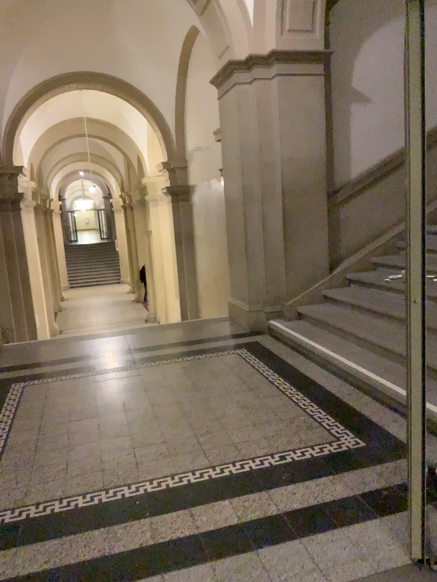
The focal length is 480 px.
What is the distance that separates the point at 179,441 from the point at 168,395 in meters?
0.79

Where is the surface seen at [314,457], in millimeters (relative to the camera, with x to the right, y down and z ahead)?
(555, 992, 2783)

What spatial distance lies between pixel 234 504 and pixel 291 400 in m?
1.34

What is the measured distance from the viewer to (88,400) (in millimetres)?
3852

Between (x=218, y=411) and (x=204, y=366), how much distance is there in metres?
1.03

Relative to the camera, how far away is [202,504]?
2391 mm

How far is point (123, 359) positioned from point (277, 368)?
1579 millimetres

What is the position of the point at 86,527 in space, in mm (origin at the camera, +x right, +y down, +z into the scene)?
(-616, 1143, 2275)

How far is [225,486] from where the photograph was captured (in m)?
2.55

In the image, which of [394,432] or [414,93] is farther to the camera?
[394,432]

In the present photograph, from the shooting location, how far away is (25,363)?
4906 millimetres

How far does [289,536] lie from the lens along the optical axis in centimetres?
213

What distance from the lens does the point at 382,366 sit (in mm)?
3812

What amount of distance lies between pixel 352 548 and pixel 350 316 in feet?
9.80

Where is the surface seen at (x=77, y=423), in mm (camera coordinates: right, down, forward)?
(-997, 985, 3445)

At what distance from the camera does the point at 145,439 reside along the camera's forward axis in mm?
3133

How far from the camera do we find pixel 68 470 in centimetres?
280

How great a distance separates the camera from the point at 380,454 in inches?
109

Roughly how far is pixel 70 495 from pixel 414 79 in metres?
2.48
